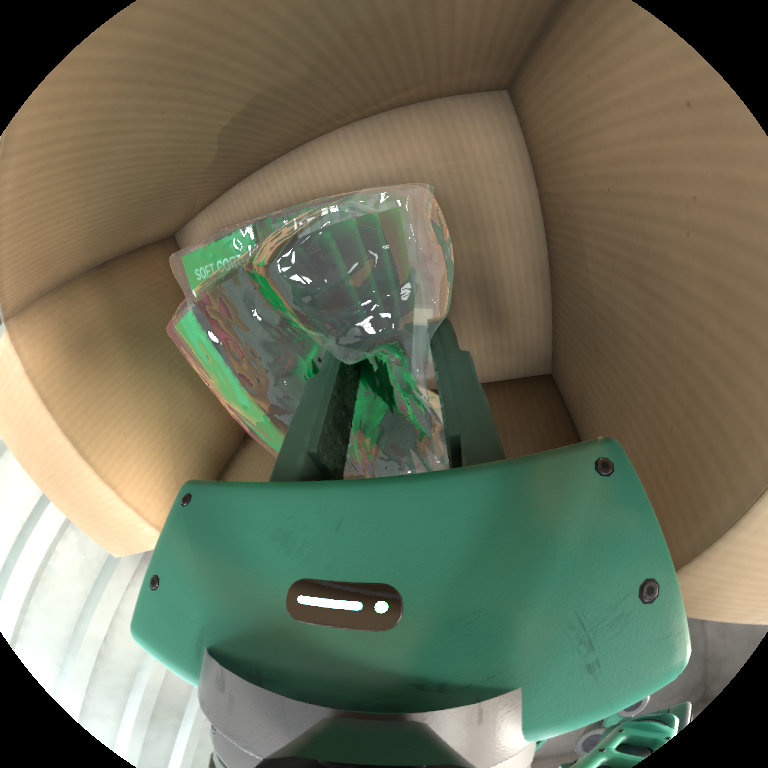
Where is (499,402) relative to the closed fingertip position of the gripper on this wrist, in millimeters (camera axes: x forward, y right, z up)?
(99, 104, -44)

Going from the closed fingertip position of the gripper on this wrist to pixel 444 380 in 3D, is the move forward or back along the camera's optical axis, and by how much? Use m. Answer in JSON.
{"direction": "back", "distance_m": 0.056}

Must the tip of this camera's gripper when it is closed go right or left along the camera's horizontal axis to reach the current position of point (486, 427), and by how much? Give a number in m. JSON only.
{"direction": "right", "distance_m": 0.022}

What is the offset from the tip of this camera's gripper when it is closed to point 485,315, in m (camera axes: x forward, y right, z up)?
(0.089, 0.087, 0.036)

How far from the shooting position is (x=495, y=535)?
3.6 cm

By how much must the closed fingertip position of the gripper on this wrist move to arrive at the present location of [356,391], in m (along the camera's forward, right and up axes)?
(-0.016, -0.017, -0.030)

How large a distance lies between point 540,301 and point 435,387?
5.50 inches

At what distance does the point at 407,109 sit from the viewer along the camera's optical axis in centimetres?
13.7

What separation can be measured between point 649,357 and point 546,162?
0.143 meters

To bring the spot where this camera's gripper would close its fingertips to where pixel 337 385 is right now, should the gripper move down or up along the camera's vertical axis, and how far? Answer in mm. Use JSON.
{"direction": "down", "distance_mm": 27}

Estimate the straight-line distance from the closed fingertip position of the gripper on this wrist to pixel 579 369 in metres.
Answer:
0.143

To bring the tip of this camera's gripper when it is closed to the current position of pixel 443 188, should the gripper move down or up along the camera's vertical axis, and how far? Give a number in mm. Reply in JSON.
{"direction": "up", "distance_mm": 127}

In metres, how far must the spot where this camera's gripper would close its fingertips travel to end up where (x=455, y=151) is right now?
0.161

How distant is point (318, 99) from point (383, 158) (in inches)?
3.13

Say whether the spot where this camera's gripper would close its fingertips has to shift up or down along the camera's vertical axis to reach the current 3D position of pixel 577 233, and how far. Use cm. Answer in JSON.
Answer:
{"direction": "up", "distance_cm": 6.5}

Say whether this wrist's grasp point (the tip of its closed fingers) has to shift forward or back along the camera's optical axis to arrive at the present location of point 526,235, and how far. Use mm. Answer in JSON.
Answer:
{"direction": "forward", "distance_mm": 38}

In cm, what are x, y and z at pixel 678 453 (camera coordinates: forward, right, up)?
(5.9, 11.3, -2.7)

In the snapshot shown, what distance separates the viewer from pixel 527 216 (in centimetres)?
17.2

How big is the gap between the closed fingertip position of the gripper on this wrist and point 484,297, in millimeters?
125

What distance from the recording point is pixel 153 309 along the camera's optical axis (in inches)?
8.35
